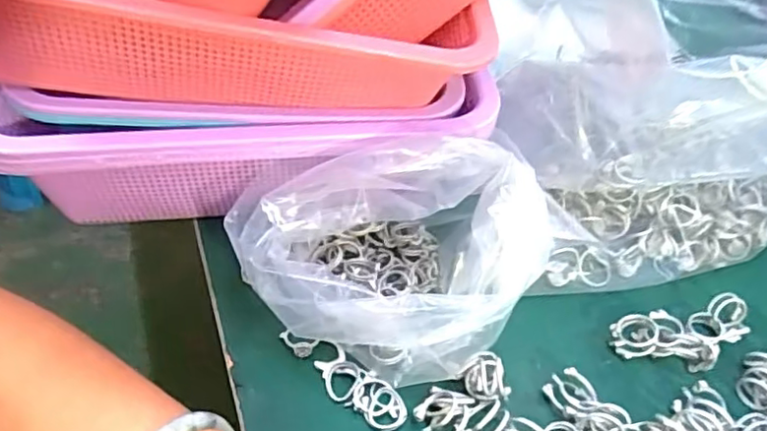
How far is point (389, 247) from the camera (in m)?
0.29
